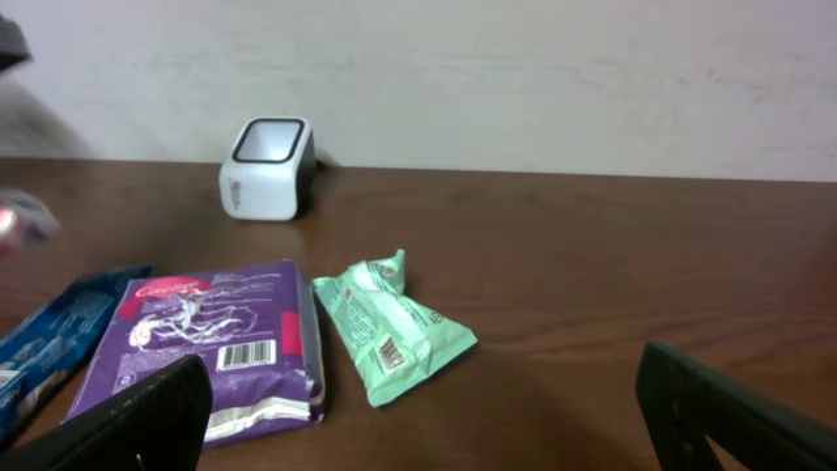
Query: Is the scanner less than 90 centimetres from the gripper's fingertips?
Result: Yes
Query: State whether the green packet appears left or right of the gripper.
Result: Left
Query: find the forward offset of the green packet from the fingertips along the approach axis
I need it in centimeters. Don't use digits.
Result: Seventeen centimetres
